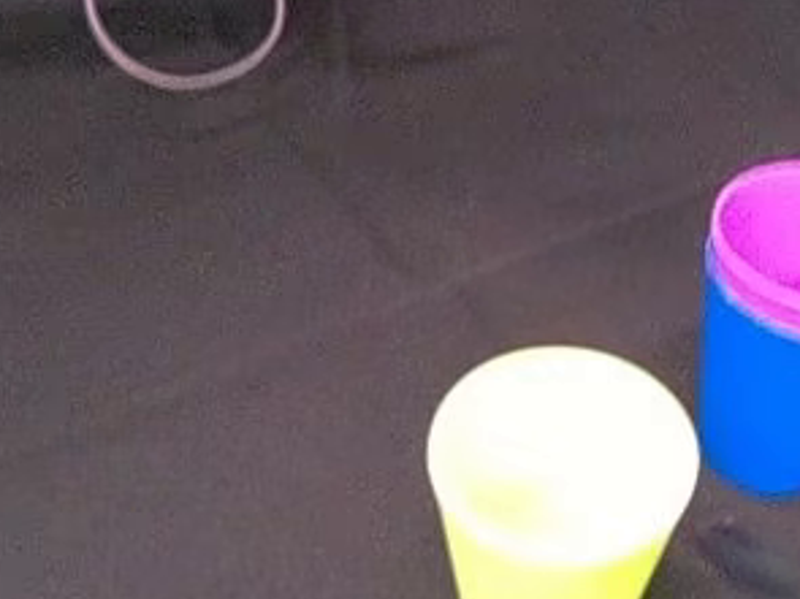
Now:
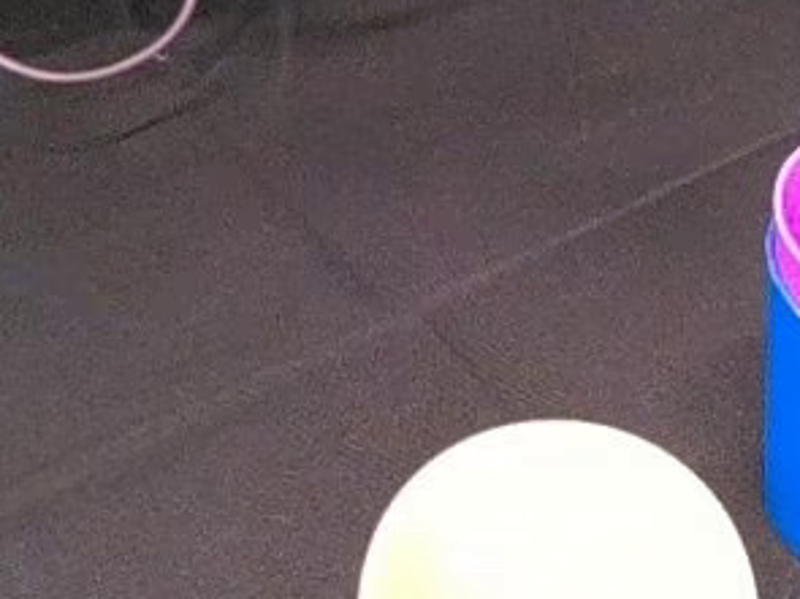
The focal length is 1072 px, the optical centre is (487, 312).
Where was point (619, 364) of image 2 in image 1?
[597, 333]
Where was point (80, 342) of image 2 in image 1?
[183, 289]
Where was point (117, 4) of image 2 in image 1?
[201, 22]
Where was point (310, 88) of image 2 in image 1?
[362, 105]
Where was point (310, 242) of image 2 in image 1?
[362, 227]
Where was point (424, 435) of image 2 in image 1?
[448, 373]
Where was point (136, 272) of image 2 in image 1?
[225, 239]
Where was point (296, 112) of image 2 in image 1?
[351, 124]
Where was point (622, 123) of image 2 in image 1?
[611, 153]
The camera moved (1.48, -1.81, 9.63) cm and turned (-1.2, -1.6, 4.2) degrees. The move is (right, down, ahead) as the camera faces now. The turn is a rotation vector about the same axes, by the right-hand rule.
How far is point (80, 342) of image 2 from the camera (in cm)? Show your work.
In image 1: (183, 289)
Lens distortion: small
Corrected for the turn = (183, 289) rotated by (1.2, 1.6, -4.2) degrees = (213, 288)
Disparity in x = 213 - 80 = 133 px
Pixels from centre = 213 - 487 = -274 px
Depth = (focal length * move right - pixels from centre * move ahead) / disparity = (1072 * 1.48 - (-274) * 9.63) / 133 = (1586.56 - (-2638.62)) / 133 = 4225.18 / 133 = 31.8 cm
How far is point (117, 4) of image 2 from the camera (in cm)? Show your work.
In image 1: (201, 22)
Lens distortion: small
Corrected for the turn = (201, 22) rotated by (1.2, 1.6, -4.2) degrees = (210, 21)
Disparity in x = 210 - 117 = 93 px
Pixels from centre = 210 - 487 = -277 px
Depth = (focal length * move right - pixels from centre * move ahead) / disparity = (1072 * 1.48 - (-277) * 9.63) / 93 = (1586.56 - (-2667.51)) / 93 = 4254.07 / 93 = 45.7 cm
